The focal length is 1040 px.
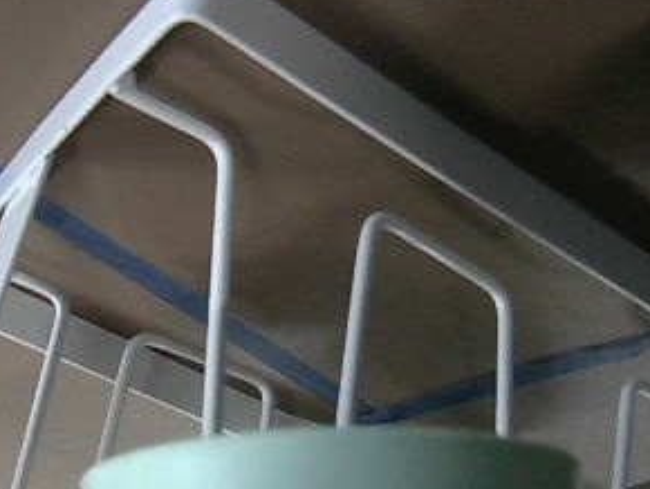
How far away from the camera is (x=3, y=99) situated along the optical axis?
0.720 feet

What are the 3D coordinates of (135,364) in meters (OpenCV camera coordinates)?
(-0.054, 0.034, 0.292)

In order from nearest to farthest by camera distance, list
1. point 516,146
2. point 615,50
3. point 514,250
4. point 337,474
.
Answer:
point 337,474, point 615,50, point 516,146, point 514,250

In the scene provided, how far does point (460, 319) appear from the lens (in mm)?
268

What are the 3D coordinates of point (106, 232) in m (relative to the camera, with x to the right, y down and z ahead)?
(-0.053, -0.003, 0.254)

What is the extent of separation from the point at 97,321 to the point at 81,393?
4.9cm

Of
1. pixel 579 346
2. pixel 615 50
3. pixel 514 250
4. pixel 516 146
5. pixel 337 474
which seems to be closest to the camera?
pixel 337 474

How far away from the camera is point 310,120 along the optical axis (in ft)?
0.701

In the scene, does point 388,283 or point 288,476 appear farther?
point 388,283

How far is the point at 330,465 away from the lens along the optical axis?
0.124 m

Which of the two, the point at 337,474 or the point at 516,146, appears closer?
the point at 337,474

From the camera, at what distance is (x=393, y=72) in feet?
0.658

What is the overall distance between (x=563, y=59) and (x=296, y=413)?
0.162m

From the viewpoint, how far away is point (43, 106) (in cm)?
21.9

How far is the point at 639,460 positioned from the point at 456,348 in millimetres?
83

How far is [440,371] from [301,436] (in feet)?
0.549

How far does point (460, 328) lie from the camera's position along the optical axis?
27.2cm

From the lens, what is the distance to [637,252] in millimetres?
232

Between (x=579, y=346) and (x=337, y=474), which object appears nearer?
(x=337, y=474)

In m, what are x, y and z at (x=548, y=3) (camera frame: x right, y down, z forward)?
(0.038, -0.041, 0.184)

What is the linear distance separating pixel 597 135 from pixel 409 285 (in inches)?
2.66

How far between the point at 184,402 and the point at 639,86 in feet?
0.521

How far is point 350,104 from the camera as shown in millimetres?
191
